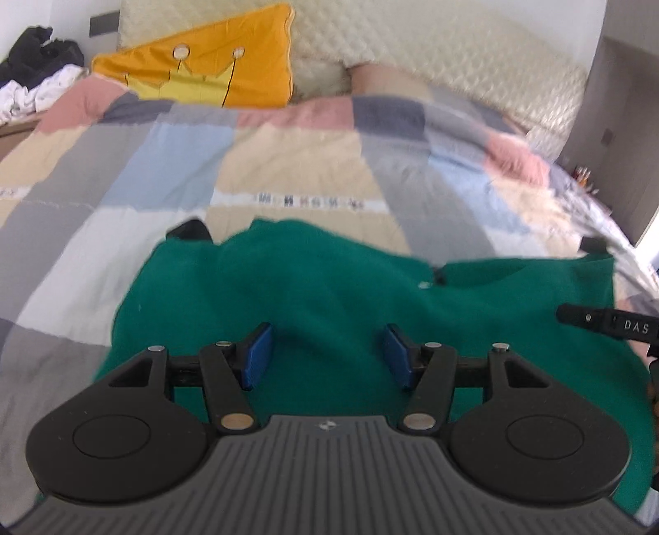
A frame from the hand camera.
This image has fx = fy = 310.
(1) From where this photo was taken, how far away is point <471, 10>, in mm? Number only.
Solution: 706
(2) Is distance camera to the orange cushion at <205, 69> smaller than 400 mm? Return a boolean.
Solution: false
(3) How much greater is the camera distance to point <372, 84> than to the patchwork quilt at <263, 164>, in mm? Number only.
Solution: 300
